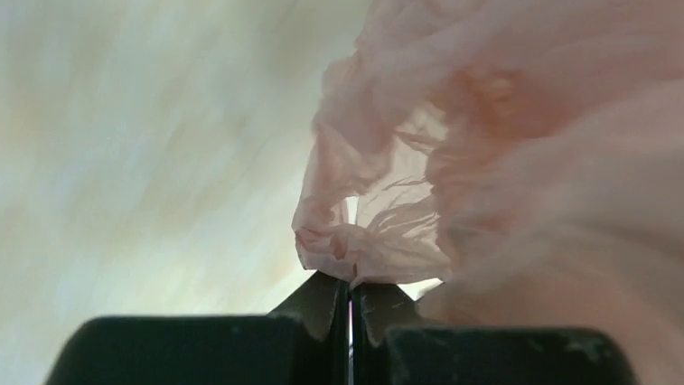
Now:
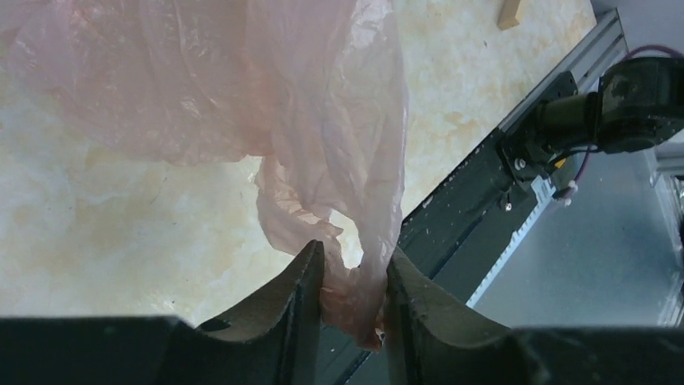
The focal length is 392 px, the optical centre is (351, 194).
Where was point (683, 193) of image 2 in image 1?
out of view
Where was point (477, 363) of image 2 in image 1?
on the gripper
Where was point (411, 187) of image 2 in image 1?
hidden
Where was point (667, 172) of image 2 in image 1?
out of view
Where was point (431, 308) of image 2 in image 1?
on the gripper
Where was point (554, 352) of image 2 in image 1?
on the gripper
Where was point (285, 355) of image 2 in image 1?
on the gripper
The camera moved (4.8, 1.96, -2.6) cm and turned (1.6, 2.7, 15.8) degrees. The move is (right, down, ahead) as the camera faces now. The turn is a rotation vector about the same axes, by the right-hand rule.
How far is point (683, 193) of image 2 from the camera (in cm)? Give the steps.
In image 1: out of view, so can't triangulate
Estimated depth ≈ 78.1 cm
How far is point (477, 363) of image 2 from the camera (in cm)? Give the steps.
In image 1: it moves with the camera, so can't triangulate
Estimated depth ≈ 4.2 cm
